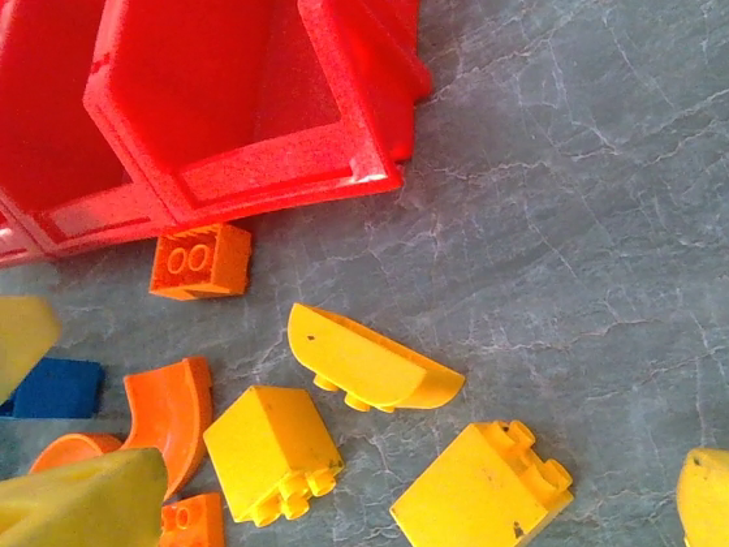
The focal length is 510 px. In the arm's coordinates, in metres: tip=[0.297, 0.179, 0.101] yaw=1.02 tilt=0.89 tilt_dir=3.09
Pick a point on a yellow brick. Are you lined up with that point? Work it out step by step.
Yellow brick: at (482, 502)
Going straight down, the gripper lands at: (532, 460)
Error right in the picture ≈ -0.013 m
Error up in the picture ≈ -0.011 m
Picture right, in the arm's axes = (cos(yaw), sin(yaw)) = (cos(1.02), sin(1.02)) = (0.523, 0.852)
Picture up, in the arm's axes = (-sin(yaw), cos(yaw)) = (-0.852, 0.523)
Move = error right × picture right + error up × picture up = -0.013 × (0.523, 0.852) + (-0.011) × (-0.852, 0.523) = (0.003, -0.017) m
Goal = tip + move = (0.297, 0.179) + (0.003, -0.017) = (0.300, 0.162) m
Distance to move = √(0.003² + (-0.017)²) = 0.017 m
Lined up (within 0.02 m)? 0.017 < 0.02, so yes
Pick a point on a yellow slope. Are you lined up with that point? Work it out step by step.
Yellow slope: at (272, 453)
Going straight down, the gripper lands at: (532, 460)
Error right in the picture ≈ -0.093 m
Error up in the picture ≈ 0.002 m
Picture right, in the arm's axes = (cos(yaw), sin(yaw)) = (cos(1.02), sin(1.02)) = (0.523, 0.852)
Picture up, in the arm's axes = (-sin(yaw), cos(yaw)) = (-0.852, 0.523)
Move = error right × picture right + error up × picture up = -0.093 × (0.523, 0.852) + 0.002 × (-0.852, 0.523) = (-0.050, -0.078) m
Goal = tip + move = (0.297, 0.179) + (-0.050, -0.078) = (0.247, 0.101) m
Distance to move = √((-0.050)² + (-0.078)²) = 0.093 m
Lined up (within 0.02 m)? 0.093 ≥ 0.02, so no
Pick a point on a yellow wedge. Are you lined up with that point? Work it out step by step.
Yellow wedge: at (371, 360)
Going straight down, the gripper lands at: (532, 460)
Error right in the picture ≈ -0.050 m
Error up in the picture ≈ 0.032 m
Picture right, in the arm's axes = (cos(yaw), sin(yaw)) = (cos(1.02), sin(1.02)) = (0.523, 0.852)
Picture up, in the arm's axes = (-sin(yaw), cos(yaw)) = (-0.852, 0.523)
Move = error right × picture right + error up × picture up = -0.050 × (0.523, 0.852) + 0.032 × (-0.852, 0.523) = (-0.053, -0.026) m
Goal = tip + move = (0.297, 0.179) + (-0.053, -0.026) = (0.244, 0.153) m
Distance to move = √((-0.053)² + (-0.026)²) = 0.059 m
Lined up (within 0.02 m)? 0.059 ≥ 0.02, so no
